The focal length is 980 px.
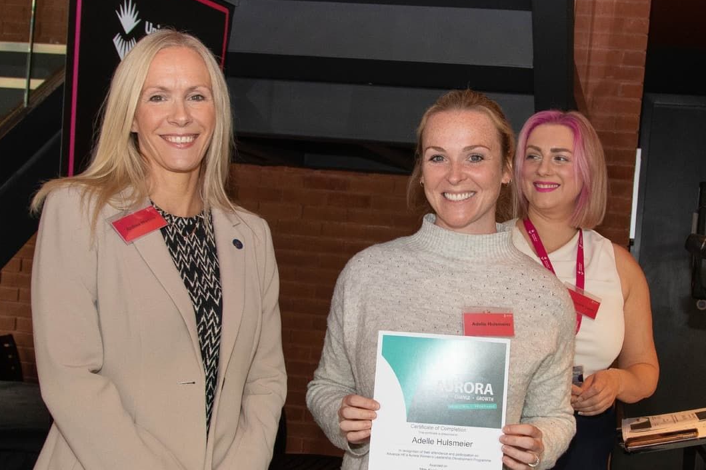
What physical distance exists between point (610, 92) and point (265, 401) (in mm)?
2829

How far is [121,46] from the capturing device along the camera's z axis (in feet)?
8.39

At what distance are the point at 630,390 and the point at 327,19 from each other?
1.66m

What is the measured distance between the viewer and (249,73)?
376cm

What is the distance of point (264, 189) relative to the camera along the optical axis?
5957mm

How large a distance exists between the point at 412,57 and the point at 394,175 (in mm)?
2475

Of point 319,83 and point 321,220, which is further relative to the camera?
point 321,220

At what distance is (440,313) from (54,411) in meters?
0.72

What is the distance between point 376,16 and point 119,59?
1.08 metres

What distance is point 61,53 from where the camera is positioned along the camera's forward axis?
340 cm

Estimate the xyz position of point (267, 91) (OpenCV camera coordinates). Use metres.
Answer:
(-0.33, -0.55, 3.83)

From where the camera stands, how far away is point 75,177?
1.92m

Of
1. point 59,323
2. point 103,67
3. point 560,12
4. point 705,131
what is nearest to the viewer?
point 59,323

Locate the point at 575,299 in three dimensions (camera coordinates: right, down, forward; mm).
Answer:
(570, 165, 2481)

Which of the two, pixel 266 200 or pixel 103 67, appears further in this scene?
pixel 266 200

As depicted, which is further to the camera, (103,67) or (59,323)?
(103,67)

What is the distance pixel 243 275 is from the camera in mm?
2016

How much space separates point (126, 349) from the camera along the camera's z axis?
72.8 inches

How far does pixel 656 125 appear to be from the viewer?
723 centimetres

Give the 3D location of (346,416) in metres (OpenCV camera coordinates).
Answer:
(-0.01, 0.31, 1.67)

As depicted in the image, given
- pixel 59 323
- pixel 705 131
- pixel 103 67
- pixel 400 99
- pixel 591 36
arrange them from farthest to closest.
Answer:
pixel 705 131, pixel 591 36, pixel 400 99, pixel 103 67, pixel 59 323

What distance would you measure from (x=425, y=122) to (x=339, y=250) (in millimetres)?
3962

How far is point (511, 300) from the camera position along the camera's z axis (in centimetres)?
178
